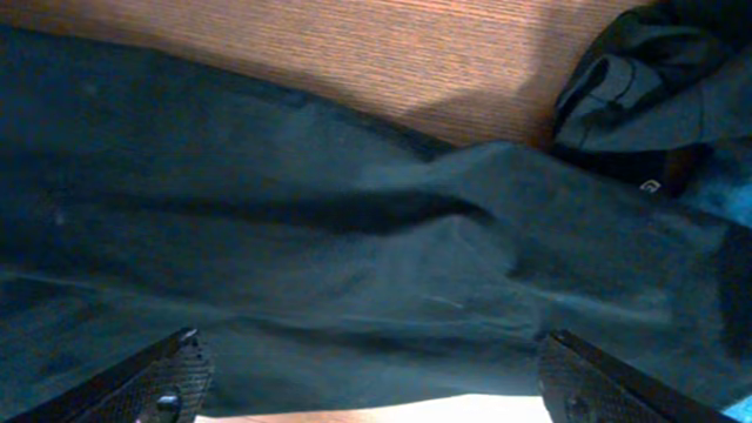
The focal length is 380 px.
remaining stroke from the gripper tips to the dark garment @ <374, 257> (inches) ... 6.8
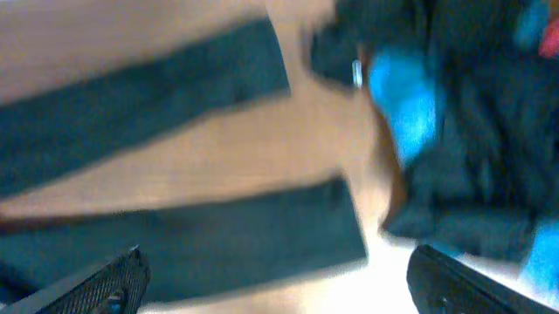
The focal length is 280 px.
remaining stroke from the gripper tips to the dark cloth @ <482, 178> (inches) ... 9.6
